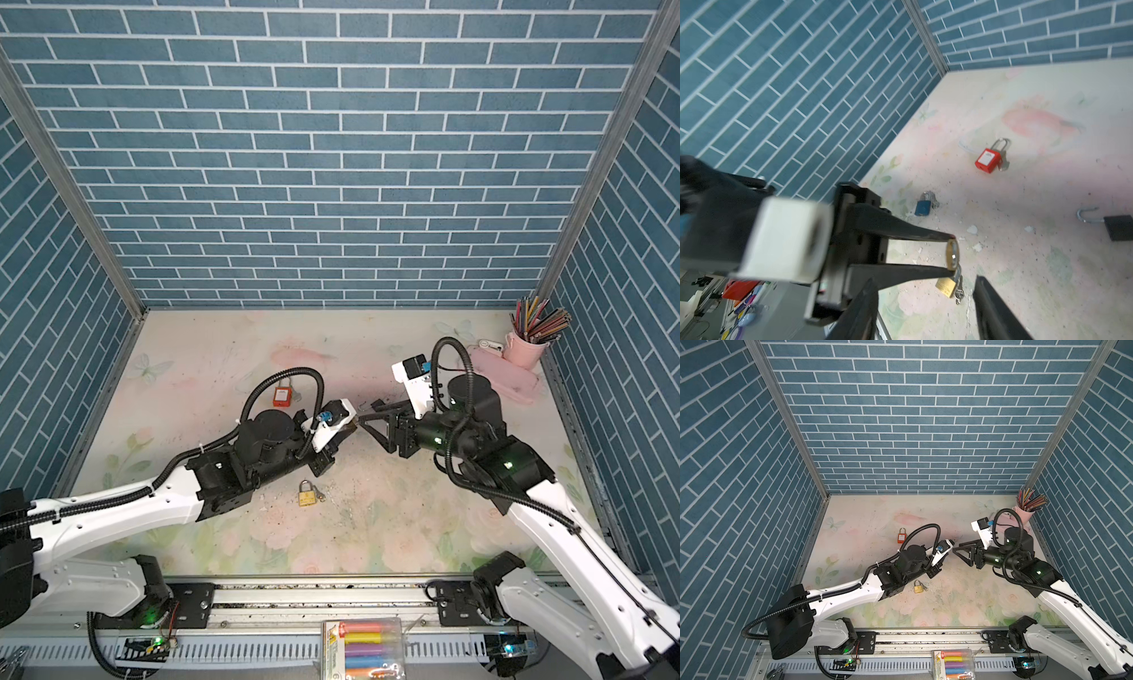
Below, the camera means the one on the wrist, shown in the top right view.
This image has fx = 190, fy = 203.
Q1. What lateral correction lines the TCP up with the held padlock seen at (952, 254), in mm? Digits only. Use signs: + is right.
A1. 24

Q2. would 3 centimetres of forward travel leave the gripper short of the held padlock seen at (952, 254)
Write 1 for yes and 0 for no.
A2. 1

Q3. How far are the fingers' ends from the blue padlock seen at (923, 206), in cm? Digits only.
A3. 37.9

